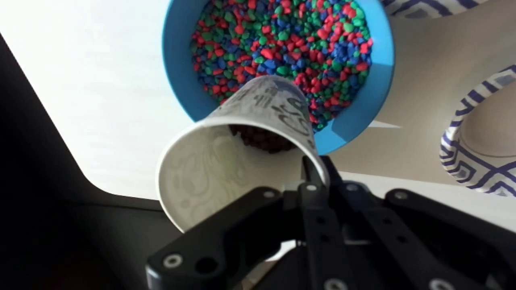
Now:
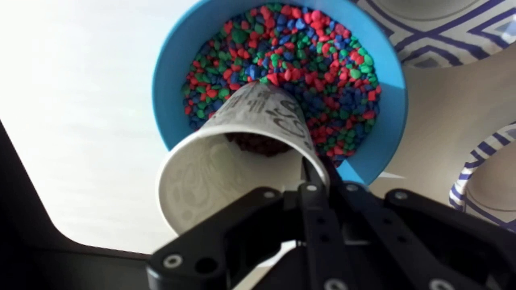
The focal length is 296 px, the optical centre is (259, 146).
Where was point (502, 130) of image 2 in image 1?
[491, 78]
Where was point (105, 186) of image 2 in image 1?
[127, 141]
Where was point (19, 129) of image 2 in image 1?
[47, 90]
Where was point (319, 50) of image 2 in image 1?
[314, 6]
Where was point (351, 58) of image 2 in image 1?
[344, 12]
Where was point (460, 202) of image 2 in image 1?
[451, 148]
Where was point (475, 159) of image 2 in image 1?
[465, 107]
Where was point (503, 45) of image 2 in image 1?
out of view
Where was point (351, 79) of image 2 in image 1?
[345, 32]
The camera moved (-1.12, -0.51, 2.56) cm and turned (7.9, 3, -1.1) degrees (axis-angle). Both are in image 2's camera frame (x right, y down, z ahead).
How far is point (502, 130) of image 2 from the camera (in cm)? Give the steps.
In image 1: (491, 78)
Lens distortion: small
With the camera's turn undone = (491, 78) rotated by (-7.9, -3, 1.1) degrees = (463, 126)
Shift in x = 463 - 502 = -39 px
Pixels from centre = 463 - 259 = 204 px
Depth = (focal length * move right - pixels from centre * move ahead) / shift = (296 * (-1.12) - 204 * 2.56) / (-39) = (-331.52 - 522.24) / (-39) = -853.76 / (-39) = 21.9 cm
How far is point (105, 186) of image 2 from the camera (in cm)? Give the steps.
In image 1: (127, 141)
Lens distortion: small
With the camera's turn undone = (127, 141) rotated by (-7.9, -3, 1.1) degrees = (107, 180)
Shift in y = 180 - 186 = -6 px, too small to triangulate
Estimated depth ≈ 36.8 cm
